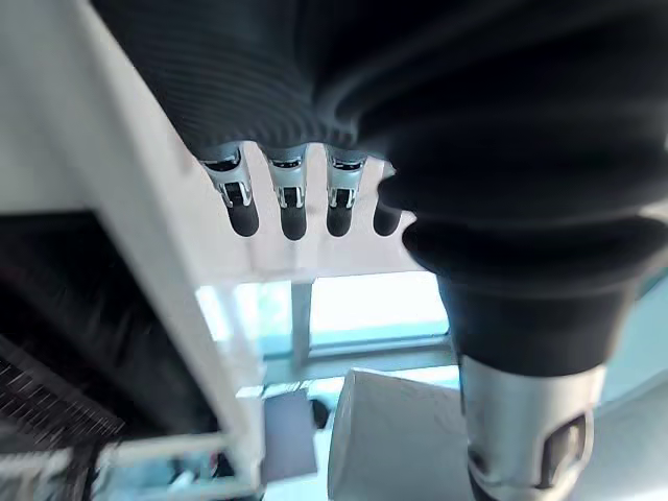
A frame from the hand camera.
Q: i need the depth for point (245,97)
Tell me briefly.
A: It's roughly 74 mm from the lens.
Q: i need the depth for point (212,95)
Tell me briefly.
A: It's roughly 75 mm from the lens.
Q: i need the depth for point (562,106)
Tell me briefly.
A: It's roughly 44 mm from the lens.
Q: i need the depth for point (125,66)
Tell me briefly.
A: It's roughly 196 mm from the lens.
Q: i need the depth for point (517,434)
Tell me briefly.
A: It's roughly 78 mm from the lens.
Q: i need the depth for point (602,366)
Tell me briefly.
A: It's roughly 69 mm from the lens.
